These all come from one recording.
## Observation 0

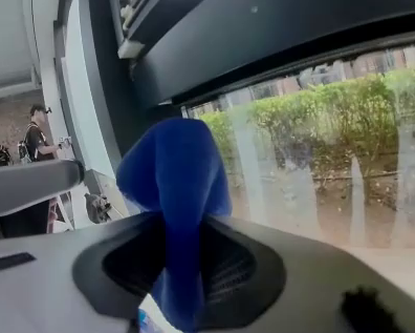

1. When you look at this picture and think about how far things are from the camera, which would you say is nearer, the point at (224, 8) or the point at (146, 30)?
It's the point at (224, 8).
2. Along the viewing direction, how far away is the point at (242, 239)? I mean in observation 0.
The camera is 7.5 cm from the point at (242, 239).
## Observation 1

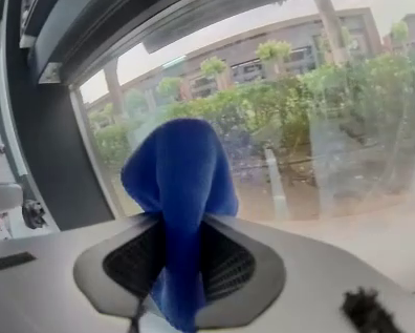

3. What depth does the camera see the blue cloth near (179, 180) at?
Approximately 9.2 cm.
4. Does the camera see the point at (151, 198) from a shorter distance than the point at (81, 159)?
yes
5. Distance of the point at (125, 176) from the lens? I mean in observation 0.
Approximately 10.4 cm.
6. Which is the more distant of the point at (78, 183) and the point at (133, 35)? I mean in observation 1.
Looks like the point at (78, 183).
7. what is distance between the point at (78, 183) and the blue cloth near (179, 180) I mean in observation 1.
Approximately 29.1 cm.
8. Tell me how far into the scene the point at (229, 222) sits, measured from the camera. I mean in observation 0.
Approximately 9.2 cm.
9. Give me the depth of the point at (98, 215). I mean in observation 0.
It's about 99.7 cm away.
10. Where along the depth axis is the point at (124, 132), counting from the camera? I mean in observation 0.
Roughly 18.2 cm from the viewpoint.
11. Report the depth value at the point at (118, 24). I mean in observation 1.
11.5 cm, roughly.
